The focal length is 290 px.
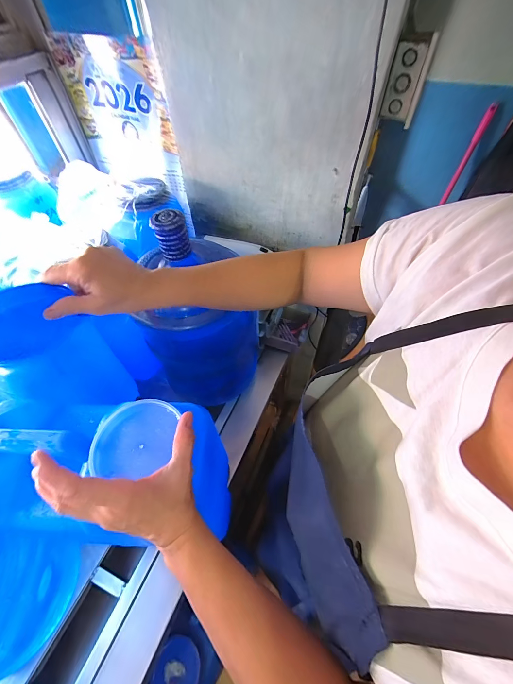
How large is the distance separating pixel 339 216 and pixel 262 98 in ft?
0.902

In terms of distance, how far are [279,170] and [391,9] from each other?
0.288 m

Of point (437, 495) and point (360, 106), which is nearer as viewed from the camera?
point (437, 495)

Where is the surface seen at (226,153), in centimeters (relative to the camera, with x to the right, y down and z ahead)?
(-7.0, -43.3, 65.8)

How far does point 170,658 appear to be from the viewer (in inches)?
26.42

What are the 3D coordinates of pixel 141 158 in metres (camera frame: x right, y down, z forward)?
(-0.325, -0.519, 0.812)

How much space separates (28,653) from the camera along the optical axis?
20.36 inches

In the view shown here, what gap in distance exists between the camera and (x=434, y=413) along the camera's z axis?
198 mm

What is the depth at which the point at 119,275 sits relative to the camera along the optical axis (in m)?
0.324

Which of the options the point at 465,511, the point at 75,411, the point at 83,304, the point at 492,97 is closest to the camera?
the point at 465,511

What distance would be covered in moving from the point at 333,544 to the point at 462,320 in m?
0.190

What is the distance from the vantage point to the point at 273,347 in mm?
916

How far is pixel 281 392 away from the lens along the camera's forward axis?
157.3cm

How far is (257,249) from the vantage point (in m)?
0.750

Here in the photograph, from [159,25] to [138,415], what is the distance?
677 millimetres

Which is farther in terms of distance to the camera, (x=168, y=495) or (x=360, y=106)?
(x=360, y=106)

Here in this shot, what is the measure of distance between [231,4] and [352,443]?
2.214 ft

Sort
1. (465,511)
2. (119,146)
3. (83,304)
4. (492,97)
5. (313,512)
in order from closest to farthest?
(465,511) → (313,512) → (83,304) → (119,146) → (492,97)

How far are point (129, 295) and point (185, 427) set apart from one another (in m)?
0.162

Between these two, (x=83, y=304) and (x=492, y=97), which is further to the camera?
(x=492, y=97)

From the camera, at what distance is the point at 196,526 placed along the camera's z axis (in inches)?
10.98

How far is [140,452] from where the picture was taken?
13.08 inches

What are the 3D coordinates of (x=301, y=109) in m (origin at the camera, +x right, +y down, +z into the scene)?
(0.089, -0.458, 0.565)
